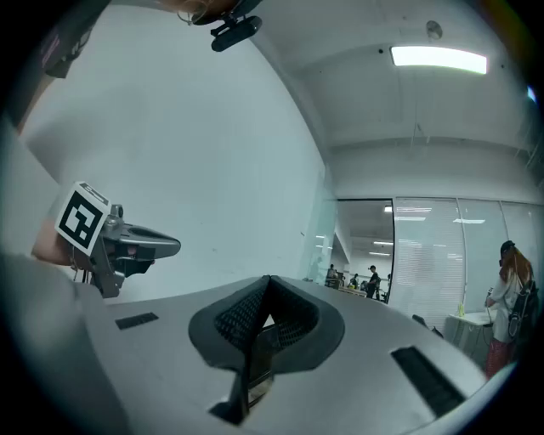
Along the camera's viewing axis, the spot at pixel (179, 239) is 40.5 cm out.
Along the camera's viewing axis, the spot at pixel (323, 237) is 137.1 cm out.
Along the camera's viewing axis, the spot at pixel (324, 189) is 137.7 cm out.
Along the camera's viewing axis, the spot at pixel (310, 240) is 134.4 cm out.
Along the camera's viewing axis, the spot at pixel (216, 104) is 47.4 cm out.
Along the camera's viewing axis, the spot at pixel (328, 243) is 160.0 cm out.
